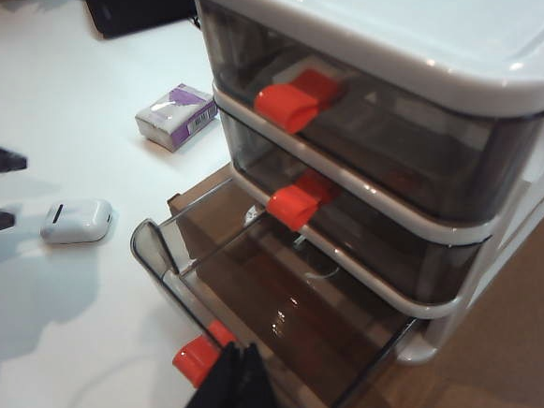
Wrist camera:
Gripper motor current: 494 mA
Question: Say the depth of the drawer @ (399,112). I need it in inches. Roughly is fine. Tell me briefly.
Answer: Along the camera's viewing axis, the drawer @ (399,112) is 5 inches out.

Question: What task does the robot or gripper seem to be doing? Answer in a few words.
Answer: Opening or closing the bottom drawer

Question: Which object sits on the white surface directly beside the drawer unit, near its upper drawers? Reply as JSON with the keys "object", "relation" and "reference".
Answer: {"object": "small purple and white packet", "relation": "next to", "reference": "drawer unit"}

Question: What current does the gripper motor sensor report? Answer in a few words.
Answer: 494 mA

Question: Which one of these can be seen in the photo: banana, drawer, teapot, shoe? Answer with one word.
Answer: Drawer

